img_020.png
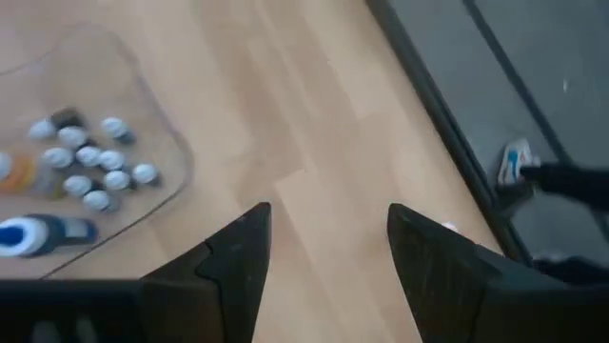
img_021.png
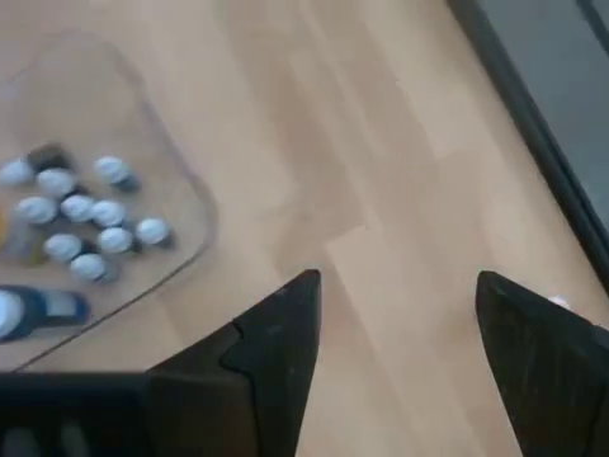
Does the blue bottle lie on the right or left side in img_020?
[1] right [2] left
2
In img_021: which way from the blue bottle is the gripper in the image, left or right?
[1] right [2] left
1
